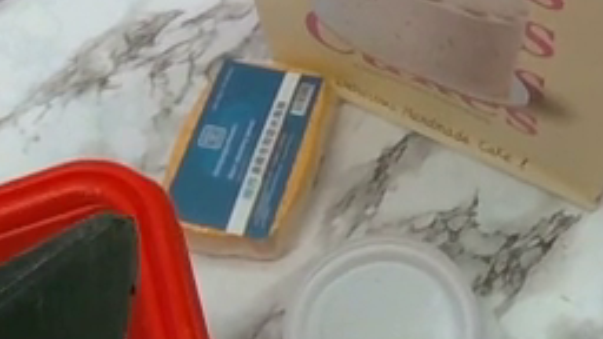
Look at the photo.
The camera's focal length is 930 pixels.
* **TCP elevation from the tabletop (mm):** 333
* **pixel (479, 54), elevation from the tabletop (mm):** 110
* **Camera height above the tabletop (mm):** 472
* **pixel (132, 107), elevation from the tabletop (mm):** 0
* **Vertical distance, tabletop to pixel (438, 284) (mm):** 37
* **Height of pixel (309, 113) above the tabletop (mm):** 34
